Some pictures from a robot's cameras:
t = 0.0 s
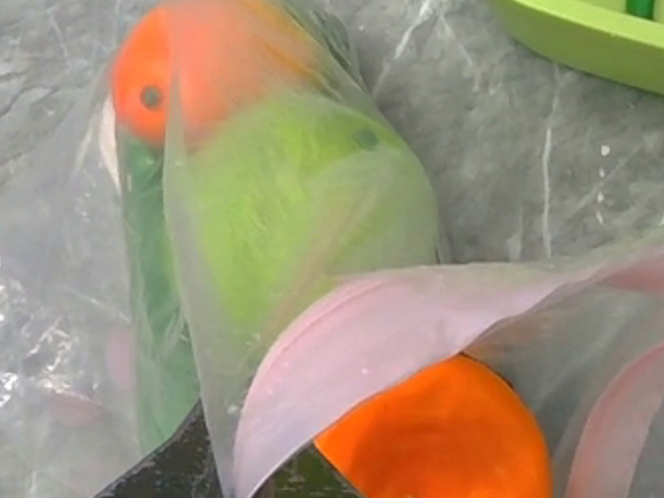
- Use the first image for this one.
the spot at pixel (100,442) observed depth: 35.5 centimetres
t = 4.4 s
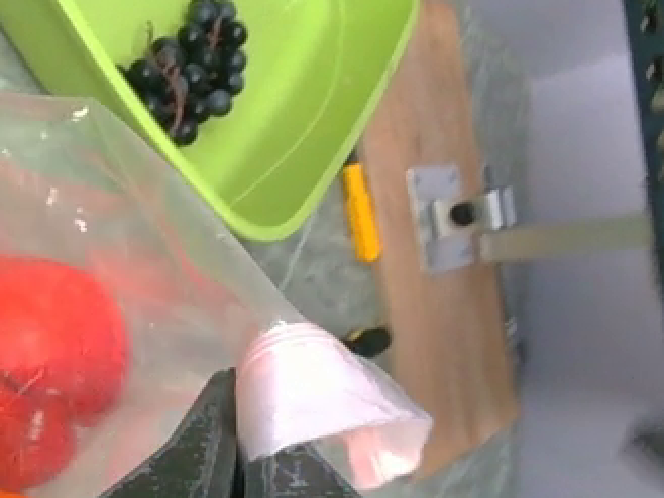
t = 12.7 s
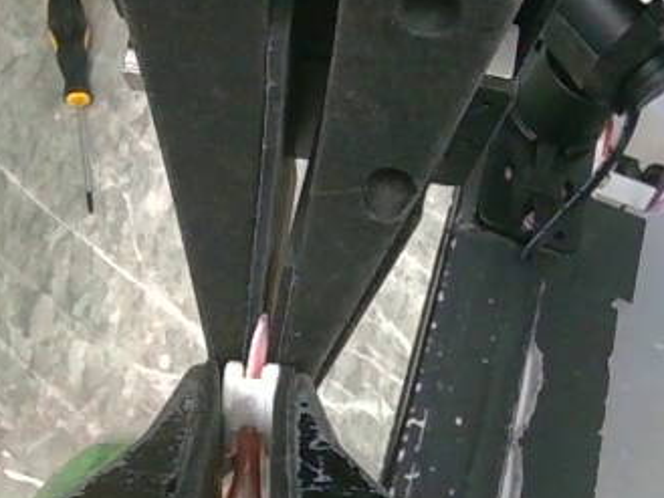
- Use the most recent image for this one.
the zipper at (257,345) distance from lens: 14.7 centimetres
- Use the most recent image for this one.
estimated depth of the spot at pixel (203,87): 12.2 centimetres
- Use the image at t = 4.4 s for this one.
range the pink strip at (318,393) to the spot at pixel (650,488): 85.0 centimetres
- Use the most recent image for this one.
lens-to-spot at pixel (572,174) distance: 57.8 centimetres
